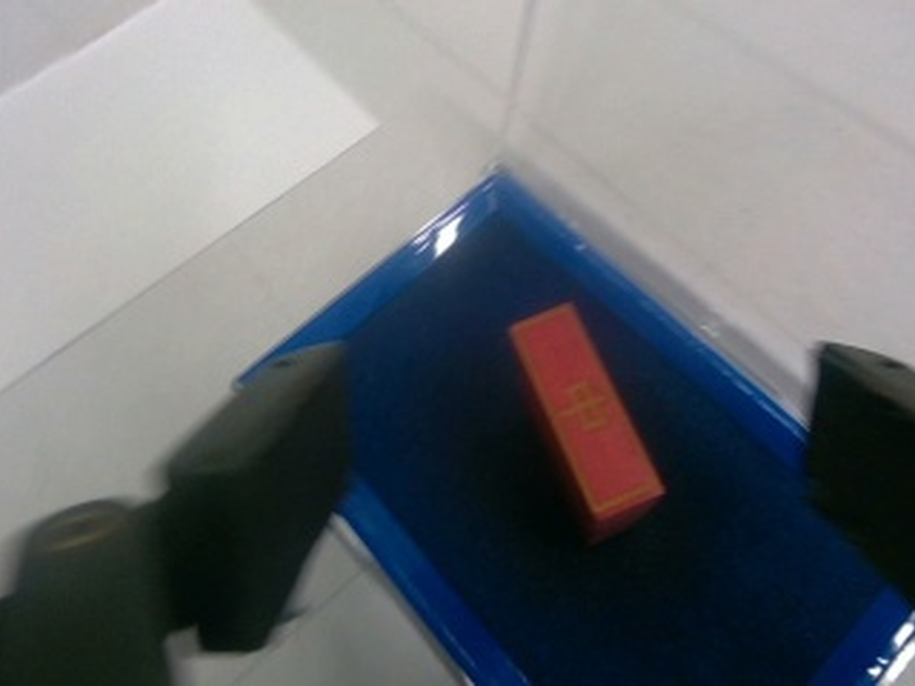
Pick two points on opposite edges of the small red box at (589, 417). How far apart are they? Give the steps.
Actual size ≈ 1.2 cm
Edges: (547, 435), (623, 403)
Size in pixels = √((623 − 547)² + (435 − 403)²) = 82 px
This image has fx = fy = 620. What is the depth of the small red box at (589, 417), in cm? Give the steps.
Depth = focal length × actual size / size in pixels = 620 × 1.2 / 82 = 9.1 cm
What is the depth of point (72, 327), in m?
0.17
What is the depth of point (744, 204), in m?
0.17
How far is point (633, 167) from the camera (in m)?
0.18
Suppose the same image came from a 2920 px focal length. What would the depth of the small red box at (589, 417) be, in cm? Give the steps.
Depth = focal length × actual size / size in pixels = 2920 × 1.2 / 82 = 42.7 cm
